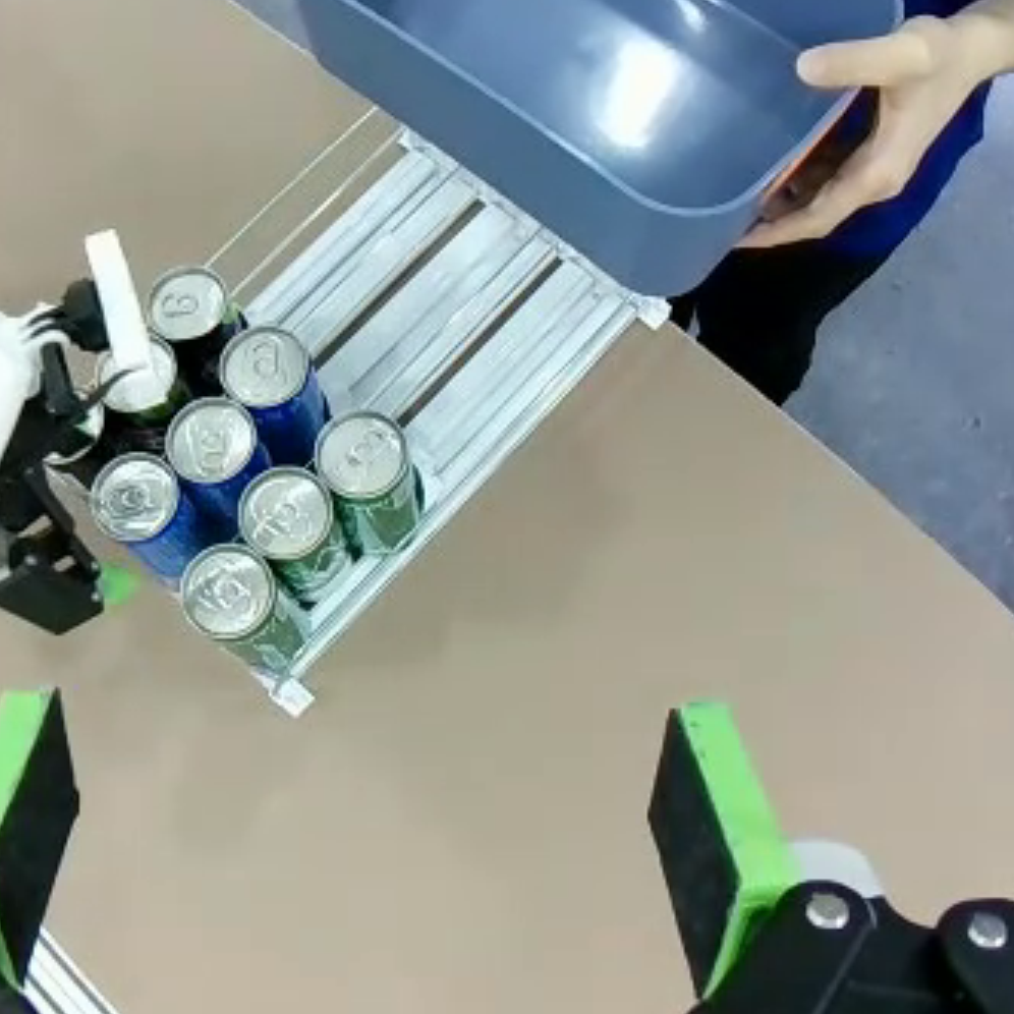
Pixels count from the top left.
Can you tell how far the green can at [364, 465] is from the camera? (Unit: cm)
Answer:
around 60.1 cm
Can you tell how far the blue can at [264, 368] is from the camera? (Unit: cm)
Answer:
around 62.9 cm
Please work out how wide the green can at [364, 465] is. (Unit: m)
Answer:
around 0.046 m
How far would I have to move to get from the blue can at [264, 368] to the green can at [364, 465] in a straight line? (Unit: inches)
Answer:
around 3.3 in
